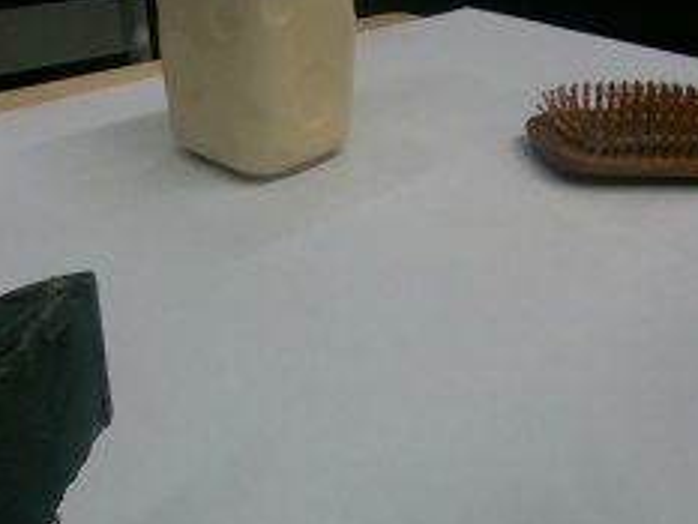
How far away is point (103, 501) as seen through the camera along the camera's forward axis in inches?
6.90

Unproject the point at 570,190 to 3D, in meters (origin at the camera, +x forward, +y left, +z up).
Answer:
(0.353, -0.121, 0.039)

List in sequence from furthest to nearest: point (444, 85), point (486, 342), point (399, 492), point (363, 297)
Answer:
point (444, 85)
point (363, 297)
point (486, 342)
point (399, 492)

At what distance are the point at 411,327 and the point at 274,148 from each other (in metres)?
0.135

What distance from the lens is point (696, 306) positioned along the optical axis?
265 mm

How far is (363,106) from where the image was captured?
1.483 ft

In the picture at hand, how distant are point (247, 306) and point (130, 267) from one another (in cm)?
5.7

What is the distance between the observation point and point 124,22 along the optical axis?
1.783 metres

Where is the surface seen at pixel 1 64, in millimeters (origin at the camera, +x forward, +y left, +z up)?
(1655, 871, 496)

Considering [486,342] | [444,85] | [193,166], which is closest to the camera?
[486,342]

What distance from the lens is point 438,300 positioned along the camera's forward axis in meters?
0.261

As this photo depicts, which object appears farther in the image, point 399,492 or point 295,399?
point 295,399

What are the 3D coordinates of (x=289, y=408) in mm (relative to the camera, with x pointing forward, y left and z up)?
(207, 19, -47)

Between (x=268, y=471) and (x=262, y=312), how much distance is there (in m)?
0.075

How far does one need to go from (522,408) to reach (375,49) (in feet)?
1.427

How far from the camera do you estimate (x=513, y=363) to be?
0.230 m

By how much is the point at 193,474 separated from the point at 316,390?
4.9 centimetres

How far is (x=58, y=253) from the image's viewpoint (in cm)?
27.9

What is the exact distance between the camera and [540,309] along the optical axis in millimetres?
259

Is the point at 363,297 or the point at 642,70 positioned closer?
the point at 363,297

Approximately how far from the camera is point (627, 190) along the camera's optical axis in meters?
0.356

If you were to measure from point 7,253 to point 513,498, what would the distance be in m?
0.225

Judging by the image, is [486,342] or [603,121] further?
[603,121]
